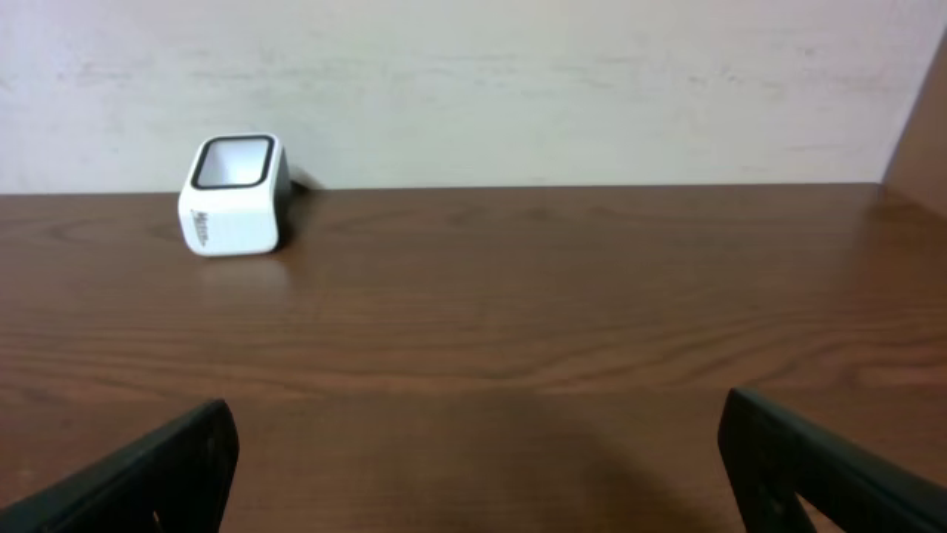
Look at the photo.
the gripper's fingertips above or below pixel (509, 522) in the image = above
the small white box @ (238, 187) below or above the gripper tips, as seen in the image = above
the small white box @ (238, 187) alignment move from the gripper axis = 221 mm left and 50 mm down
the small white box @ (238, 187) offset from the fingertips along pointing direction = 370 mm
